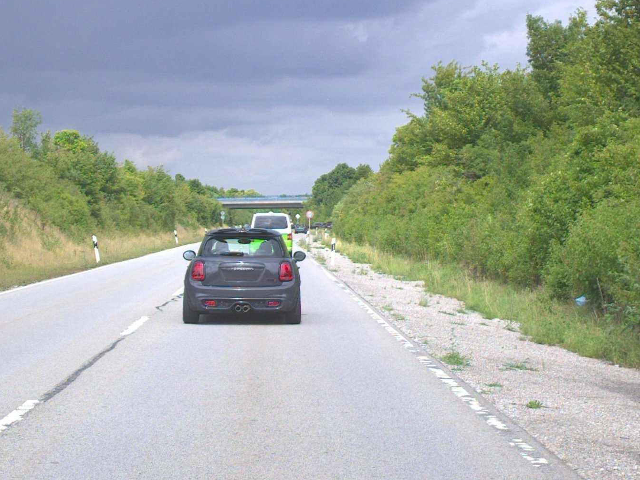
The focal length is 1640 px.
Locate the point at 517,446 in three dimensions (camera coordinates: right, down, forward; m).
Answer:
(1.32, 1.37, 10.97)

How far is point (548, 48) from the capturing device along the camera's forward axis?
52649 mm

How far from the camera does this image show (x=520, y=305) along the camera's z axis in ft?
105

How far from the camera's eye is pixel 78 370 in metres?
16.3

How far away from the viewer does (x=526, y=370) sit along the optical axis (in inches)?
699

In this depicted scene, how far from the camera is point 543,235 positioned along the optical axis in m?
33.8

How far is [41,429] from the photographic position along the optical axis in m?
11.7

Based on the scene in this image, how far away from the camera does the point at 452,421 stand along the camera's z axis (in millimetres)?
12404

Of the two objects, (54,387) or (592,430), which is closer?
(592,430)

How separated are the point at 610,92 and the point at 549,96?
12.6 metres

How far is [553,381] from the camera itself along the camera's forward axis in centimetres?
1610

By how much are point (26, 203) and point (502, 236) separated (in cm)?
3634

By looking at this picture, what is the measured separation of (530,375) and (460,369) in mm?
935

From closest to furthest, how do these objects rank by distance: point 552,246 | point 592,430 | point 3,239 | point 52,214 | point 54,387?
point 592,430 < point 54,387 < point 552,246 < point 3,239 < point 52,214

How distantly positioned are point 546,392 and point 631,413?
6.42ft

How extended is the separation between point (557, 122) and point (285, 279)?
30282 millimetres

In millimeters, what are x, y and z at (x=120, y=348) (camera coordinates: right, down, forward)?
(-2346, 1265, 19238)

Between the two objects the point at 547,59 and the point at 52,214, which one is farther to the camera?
the point at 52,214

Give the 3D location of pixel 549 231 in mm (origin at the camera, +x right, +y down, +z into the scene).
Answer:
(4647, -176, 33311)

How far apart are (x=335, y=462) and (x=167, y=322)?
45.9 feet

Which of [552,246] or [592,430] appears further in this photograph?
[552,246]

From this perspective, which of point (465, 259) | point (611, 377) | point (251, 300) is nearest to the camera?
point (611, 377)

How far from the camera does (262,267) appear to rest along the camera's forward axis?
74.7 feet
